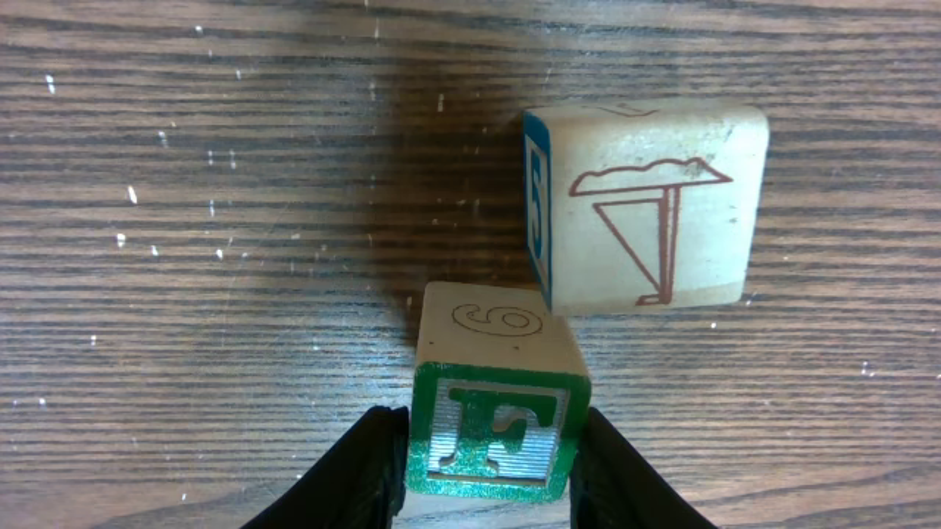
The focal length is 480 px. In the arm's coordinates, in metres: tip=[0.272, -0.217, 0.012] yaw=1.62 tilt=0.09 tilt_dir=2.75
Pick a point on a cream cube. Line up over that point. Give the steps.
Cream cube: pixel (644, 168)
Spot straight below the gripper: (466, 434)
Error right in the image ≈ 0.024 m
Error up in the image ≈ 0.055 m
Image right, in the arm's axes = (cos(yaw), sin(yaw)) = (cos(1.62), sin(1.62)) = (-0.049, 0.999)
Image up, in the arm's axes = (-sin(yaw), cos(yaw)) = (-0.999, -0.049)
Move = error right * image right + error up * image up = 0.024 * (-0.049, 0.999) + 0.055 * (-0.999, -0.049) = (-0.056, 0.021) m
New position = tip + move = (0.272, -0.217) + (-0.056, 0.021) = (0.216, -0.196) m
Distance to move = sqrt((-0.056)^2 + 0.021^2) = 0.060 m
Lined up before moving (within 0.02 m)? 0.060 >= 0.02, so no
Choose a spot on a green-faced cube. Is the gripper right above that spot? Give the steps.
Green-faced cube: pixel (502, 396)
Spot straight below the gripper: (466, 434)
Error right in the image ≈ 0.006 m
Error up in the image ≈ 0.017 m
Image right, in the arm's axes = (cos(yaw), sin(yaw)) = (cos(1.62), sin(1.62)) = (-0.049, 0.999)
Image up, in the arm's axes = (-sin(yaw), cos(yaw)) = (-0.999, -0.049)
Move = error right * image right + error up * image up = 0.006 * (-0.049, 0.999) + 0.017 * (-0.999, -0.049) = (-0.017, 0.005) m
New position = tip + move = (0.272, -0.217) + (-0.017, 0.005) = (0.255, -0.212) m
Distance to move = sqrt((-0.017)^2 + 0.005^2) = 0.018 m
Lined up (within 0.02 m)? 0.018 < 0.02, so yes
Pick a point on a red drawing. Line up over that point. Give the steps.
Red drawing: pixel (596, 182)
Spot straight below the gripper: (466, 434)
Error right in the image ≈ 0.018 m
Error up in the image ≈ 0.053 m
Image right, in the arm's axes = (cos(yaw), sin(yaw)) = (cos(1.62), sin(1.62)) = (-0.049, 0.999)
Image up, in the arm's axes = (-sin(yaw), cos(yaw)) = (-0.999, -0.049)
Move = error right * image right + error up * image up = 0.018 * (-0.049, 0.999) + 0.053 * (-0.999, -0.049) = (-0.054, 0.015) m
New position = tip + move = (0.272, -0.217) + (-0.054, 0.015) = (0.218, -0.202) m
Distance to move = sqrt((-0.054)^2 + 0.015^2) = 0.056 m
Lined up before moving (within 0.02 m)? 0.056 >= 0.02, so no
